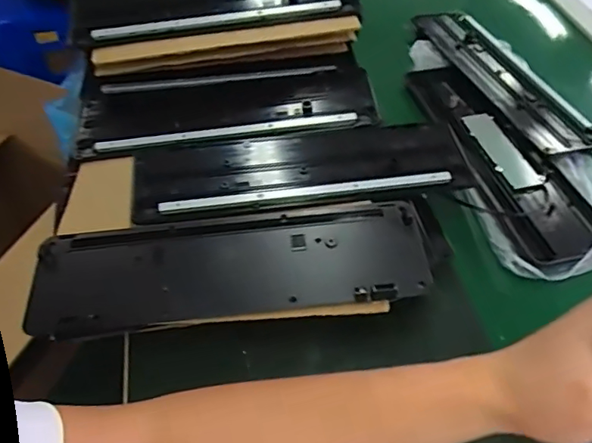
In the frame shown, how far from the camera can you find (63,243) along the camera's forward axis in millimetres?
501

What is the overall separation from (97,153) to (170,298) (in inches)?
9.01

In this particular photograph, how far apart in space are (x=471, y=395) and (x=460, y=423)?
0.064 ft

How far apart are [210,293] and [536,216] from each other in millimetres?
386

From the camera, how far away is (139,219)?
0.51 metres

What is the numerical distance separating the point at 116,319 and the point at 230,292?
0.324ft

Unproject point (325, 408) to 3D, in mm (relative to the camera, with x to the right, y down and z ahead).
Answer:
(18, 118, 327)

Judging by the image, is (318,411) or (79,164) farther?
(79,164)

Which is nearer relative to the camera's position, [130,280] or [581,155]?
[130,280]

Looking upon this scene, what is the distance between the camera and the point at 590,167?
65.1 cm

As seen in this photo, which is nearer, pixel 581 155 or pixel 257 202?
pixel 257 202

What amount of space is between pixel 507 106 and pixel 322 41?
27.8cm

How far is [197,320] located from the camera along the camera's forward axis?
45.3 centimetres

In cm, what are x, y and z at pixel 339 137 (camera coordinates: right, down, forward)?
(4.9, -9.4, 58.6)

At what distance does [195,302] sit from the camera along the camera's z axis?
45.7 centimetres

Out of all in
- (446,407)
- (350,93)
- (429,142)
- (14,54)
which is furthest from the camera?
(14,54)

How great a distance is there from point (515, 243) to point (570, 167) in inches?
6.45

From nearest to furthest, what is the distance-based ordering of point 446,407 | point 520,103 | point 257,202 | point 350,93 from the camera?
point 446,407 → point 257,202 → point 350,93 → point 520,103

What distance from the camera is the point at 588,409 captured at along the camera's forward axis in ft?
0.82

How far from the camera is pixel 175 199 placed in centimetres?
51.4

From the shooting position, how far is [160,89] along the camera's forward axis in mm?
670

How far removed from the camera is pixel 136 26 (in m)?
0.62

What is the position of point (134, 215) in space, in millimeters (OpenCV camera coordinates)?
(-160, -6, 515)
